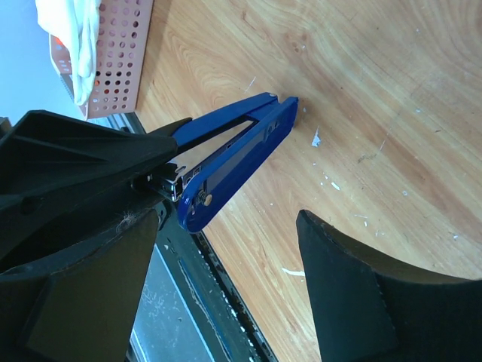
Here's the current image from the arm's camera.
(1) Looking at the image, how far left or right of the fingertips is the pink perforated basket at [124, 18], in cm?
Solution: left by 14.6
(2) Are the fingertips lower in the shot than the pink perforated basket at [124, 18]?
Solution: yes
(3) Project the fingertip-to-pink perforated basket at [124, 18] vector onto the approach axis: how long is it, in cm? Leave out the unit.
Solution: 33.2
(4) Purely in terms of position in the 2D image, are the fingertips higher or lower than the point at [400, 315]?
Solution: higher
